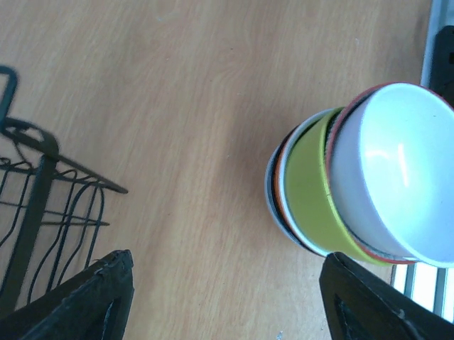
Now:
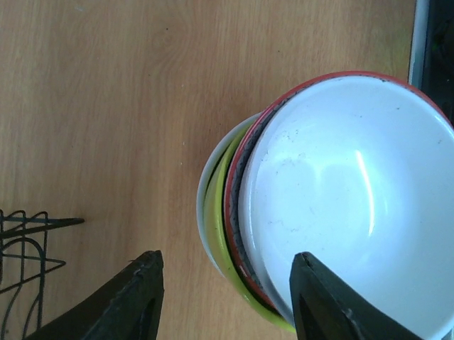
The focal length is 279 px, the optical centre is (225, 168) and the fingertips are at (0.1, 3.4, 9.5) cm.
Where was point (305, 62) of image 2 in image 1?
[338, 94]
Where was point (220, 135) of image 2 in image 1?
[265, 137]
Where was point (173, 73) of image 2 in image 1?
[231, 83]
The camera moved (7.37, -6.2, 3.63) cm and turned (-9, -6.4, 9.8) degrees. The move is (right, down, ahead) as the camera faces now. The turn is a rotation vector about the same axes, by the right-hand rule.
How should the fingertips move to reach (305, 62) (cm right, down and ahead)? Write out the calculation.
Same point in image 1: (338, 94)
Lens distortion: small
Corrected for the turn = (338, 94) rotated by (9, 6.4, -9.8) degrees = (365, 15)
Shift in x = 365 - 305 = 60 px
Pixels from centre = 365 - 225 = 140 px
Depth = (focal length * move right - pixels from centre * move ahead) / shift = (279 * 7.37 - 140 * 3.63) / 60 = (2056.23 - 508.2) / 60 = 1548.03 / 60 = 25.8 cm
Right of the camera = (x - centre x) * depth / focal length = (305 - 225) * 25.8 / 279 = 7.4 cm
Down from the camera = (y - centre y) * depth / focal length = (62 - 168) * 25.8 / 279 = -9.8 cm
From the fingertips = (right, down, depth) - fingertips = (7.4, -9.8, 25.8) - (0.1, 3.4, 9.5) = (7.3, -13.2, 16.3) cm
Is that point where the fingertips would close? no
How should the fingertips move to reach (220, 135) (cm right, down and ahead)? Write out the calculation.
Same point in image 1: (265, 137)
Lens distortion: small
Corrected for the turn = (265, 137) rotated by (9, 6.4, -9.8) degrees = (289, 81)
Shift in x = 289 - 220 = 69 px
Pixels from centre = 289 - 225 = 64 px
Depth = (focal length * move right - pixels from centre * move ahead) / shift = (279 * 7.37 - 64 * 3.63) / 69 = (2056.23 - 232.32) / 69 = 1823.91 / 69 = 26.4 cm
Right of the camera = (x - centre x) * depth / focal length = (220 - 225) * 26.4 / 279 = -0.5 cm
Down from the camera = (y - centre y) * depth / focal length = (135 - 168) * 26.4 / 279 = -3.1 cm
From the fingertips = (right, down, depth) - fingertips = (-0.5, -3.1, 26.4) - (0.1, 3.4, 9.5) = (-0.6, -6.5, 16.9) cm
Is that point where the fingertips would close? no
